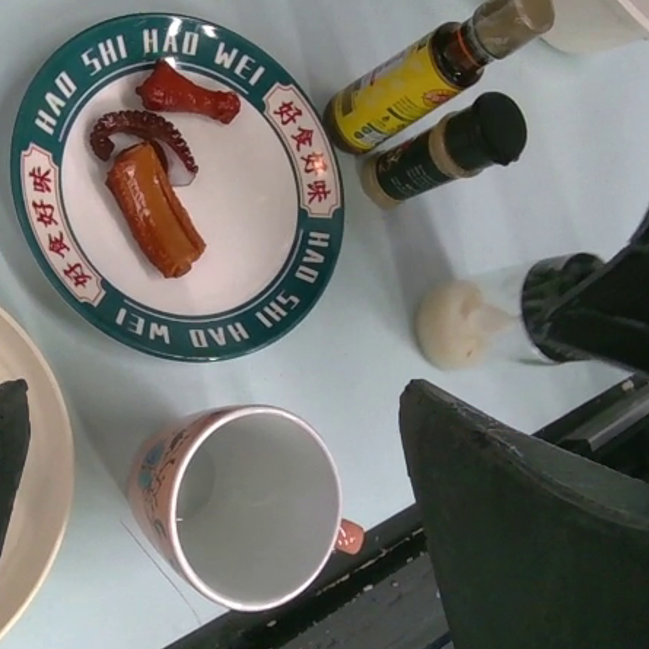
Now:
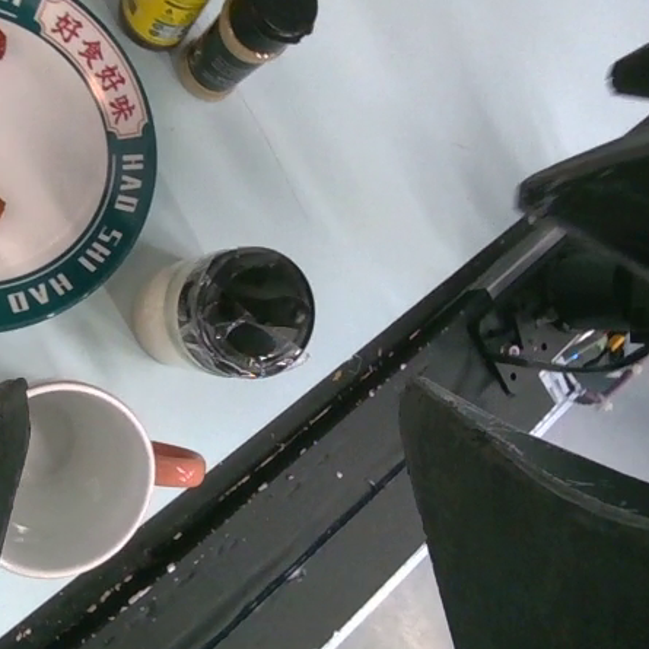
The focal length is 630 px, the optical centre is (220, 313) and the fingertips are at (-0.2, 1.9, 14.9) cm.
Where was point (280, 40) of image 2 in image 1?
[494, 159]
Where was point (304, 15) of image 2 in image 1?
[518, 143]
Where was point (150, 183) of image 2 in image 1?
[332, 260]
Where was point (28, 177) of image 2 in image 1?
[228, 228]
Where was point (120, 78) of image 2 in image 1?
[323, 164]
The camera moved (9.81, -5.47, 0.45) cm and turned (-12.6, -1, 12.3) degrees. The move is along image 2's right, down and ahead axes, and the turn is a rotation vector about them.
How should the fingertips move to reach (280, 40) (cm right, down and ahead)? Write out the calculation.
Same point in image 1: (494, 159)
Lens distortion: small
Corrected for the turn = (494, 159) rotated by (12.6, 1, -12.3) degrees = (475, -64)
Shift in x = 475 - 280 = 195 px
Pixels from centre = 475 - 220 = 255 px
Depth = (focal length * move right - pixels from centre * move ahead) / shift = (630 * 9.81 - 255 * 0.45) / 195 = (6180.3 - 114.75) / 195 = 6065.55 / 195 = 31.1 cm
Right of the camera = (x - centre x) * depth / focal length = (280 - 220) * 31.1 / 630 = 3.0 cm
Down from the camera = (y - centre y) * depth / focal length = (40 - 313) * 31.1 / 630 = -13.5 cm
From the fingertips = (right, down, depth) - fingertips = (3.0, -13.5, 31.1) - (-0.2, 1.9, 14.9) = (3.2, -15.4, 16.2) cm
Between the fingers? no
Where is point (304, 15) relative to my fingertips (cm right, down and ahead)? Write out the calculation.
Same point in image 1: (518, 143)
Lens distortion: small
Corrected for the turn = (518, 143) rotated by (12.6, 1, -12.3) degrees = (499, -90)
Shift in x = 499 - 304 = 195 px
Pixels from centre = 499 - 220 = 279 px
Depth = (focal length * move right - pixels from centre * move ahead) / shift = (630 * 9.81 - 279 * 0.45) / 195 = (6180.3 - 125.55) / 195 = 6054.75 / 195 = 31.1 cm
Right of the camera = (x - centre x) * depth / focal length = (304 - 220) * 31.1 / 630 = 4.1 cm
Down from the camera = (y - centre y) * depth / focal length = (15 - 313) * 31.1 / 630 = -14.7 cm
From the fingertips = (right, down, depth) - fingertips = (4.1, -14.7, 31.1) - (-0.2, 1.9, 14.9) = (4.3, -16.6, 16.2) cm
Between the fingers? no
